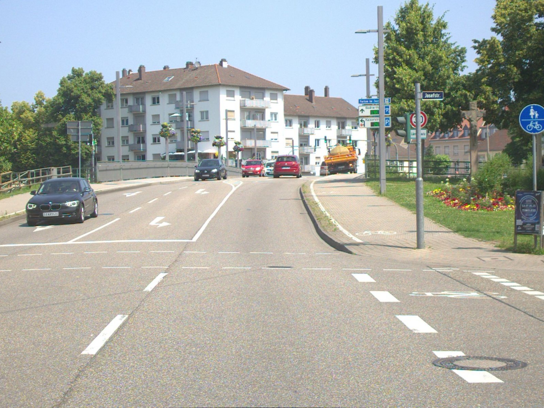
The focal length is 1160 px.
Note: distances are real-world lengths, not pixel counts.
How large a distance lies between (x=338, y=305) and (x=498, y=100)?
43903 mm

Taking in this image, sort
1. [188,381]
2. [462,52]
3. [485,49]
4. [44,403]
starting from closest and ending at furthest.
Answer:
[44,403]
[188,381]
[462,52]
[485,49]

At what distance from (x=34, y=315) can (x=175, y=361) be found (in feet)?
13.4

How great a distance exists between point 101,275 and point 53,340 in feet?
25.7

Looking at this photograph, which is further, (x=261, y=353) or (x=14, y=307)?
(x=14, y=307)

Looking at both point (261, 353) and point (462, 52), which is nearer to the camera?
point (261, 353)

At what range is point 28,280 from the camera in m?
19.1

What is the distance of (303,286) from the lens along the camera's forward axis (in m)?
17.6

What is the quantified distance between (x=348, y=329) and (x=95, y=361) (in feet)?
10.6

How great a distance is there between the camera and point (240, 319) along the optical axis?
13.3 meters

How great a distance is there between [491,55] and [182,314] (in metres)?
45.9

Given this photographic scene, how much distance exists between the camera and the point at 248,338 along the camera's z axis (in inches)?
461

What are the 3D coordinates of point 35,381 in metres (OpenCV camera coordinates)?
(-1.86, 1.39, 9.14)

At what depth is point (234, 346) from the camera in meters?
11.1

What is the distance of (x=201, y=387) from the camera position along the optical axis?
893 cm

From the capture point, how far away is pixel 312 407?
320 inches

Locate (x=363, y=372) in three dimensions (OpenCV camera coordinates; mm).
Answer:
(762, 1387, 9675)

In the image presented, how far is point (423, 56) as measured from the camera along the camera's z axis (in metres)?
58.1

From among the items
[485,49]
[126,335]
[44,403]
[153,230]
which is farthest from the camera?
[485,49]

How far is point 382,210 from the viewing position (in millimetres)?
38246

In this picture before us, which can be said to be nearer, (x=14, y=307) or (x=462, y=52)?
(x=14, y=307)

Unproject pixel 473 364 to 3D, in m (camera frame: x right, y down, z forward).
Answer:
(1.75, 1.39, 10.16)

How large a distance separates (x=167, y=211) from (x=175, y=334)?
29.0m
